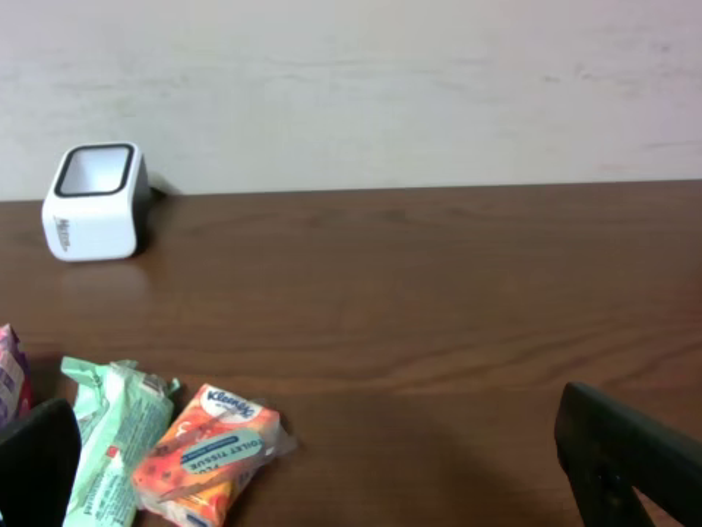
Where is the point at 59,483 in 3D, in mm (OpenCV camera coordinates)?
(-53, 40, 81)

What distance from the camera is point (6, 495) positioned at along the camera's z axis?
6.8 centimetres

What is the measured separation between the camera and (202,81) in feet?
1.732

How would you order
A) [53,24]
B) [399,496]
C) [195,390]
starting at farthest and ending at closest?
1. [53,24]
2. [195,390]
3. [399,496]

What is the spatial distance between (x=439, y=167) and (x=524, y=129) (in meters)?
0.107

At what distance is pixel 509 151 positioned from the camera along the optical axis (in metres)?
0.603

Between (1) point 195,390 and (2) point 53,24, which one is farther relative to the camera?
(2) point 53,24

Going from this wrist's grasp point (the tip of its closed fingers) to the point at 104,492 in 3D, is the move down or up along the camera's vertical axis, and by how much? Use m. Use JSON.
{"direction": "down", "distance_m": 0.080}

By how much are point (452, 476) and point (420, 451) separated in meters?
0.022

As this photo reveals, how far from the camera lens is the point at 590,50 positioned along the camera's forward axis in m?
0.550

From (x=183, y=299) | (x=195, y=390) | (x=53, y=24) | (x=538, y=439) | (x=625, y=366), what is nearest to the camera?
(x=538, y=439)

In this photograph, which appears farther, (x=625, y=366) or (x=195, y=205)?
(x=195, y=205)

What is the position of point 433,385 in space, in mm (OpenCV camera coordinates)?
(55, 82, 325)

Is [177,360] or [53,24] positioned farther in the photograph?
[53,24]

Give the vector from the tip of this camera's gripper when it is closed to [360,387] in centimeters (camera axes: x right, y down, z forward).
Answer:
(1.5, 4.9, 22.8)

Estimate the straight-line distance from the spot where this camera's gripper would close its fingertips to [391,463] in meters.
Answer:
0.198

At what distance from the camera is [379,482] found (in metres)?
0.263

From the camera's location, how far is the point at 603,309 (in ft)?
1.317

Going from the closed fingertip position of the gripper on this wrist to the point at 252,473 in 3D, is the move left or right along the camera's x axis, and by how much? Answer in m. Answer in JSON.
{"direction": "left", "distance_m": 0.044}

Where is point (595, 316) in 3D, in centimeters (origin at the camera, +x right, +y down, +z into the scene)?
(19.3, 4.2, 39.3)

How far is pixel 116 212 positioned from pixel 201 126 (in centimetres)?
17.5

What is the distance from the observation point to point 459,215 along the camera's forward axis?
54.6cm

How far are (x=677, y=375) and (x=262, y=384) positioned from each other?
281mm

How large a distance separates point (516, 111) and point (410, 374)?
387 mm

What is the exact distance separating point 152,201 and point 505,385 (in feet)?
1.516

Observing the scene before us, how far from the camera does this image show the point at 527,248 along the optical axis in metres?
0.485

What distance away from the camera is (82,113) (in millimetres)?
533
